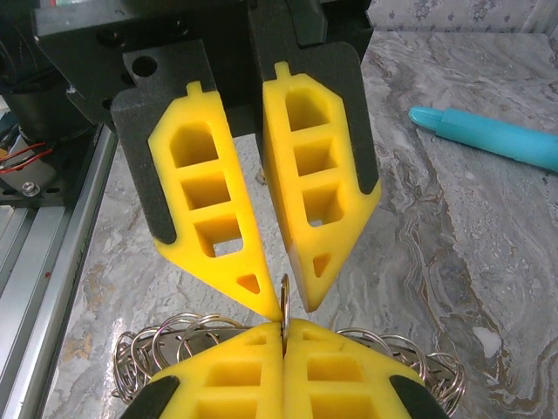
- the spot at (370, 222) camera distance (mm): 305
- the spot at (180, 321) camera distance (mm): 229
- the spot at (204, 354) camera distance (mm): 73
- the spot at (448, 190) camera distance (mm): 339
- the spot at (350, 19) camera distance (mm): 113
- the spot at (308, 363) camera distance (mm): 70
